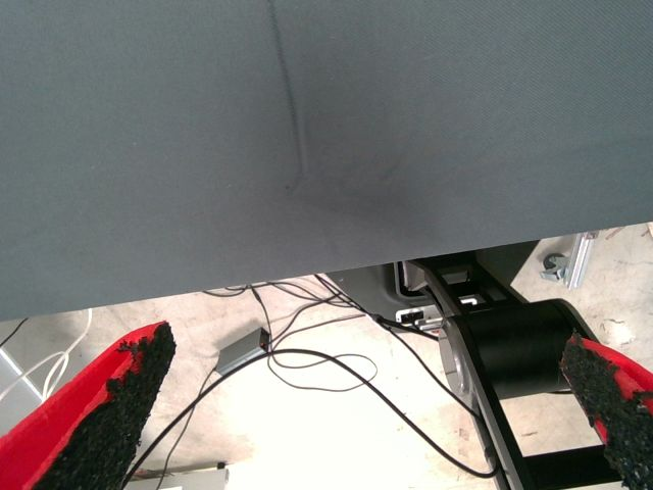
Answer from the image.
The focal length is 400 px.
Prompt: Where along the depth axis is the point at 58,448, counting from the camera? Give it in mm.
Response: Roughly 60 mm

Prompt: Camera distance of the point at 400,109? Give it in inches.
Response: Roughly 8.5 in

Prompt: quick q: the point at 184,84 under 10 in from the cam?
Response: Yes

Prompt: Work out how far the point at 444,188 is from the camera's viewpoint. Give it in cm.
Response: Roughly 24.3 cm

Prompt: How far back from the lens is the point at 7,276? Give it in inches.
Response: Roughly 10.0 in

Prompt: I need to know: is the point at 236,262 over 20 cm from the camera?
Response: Yes

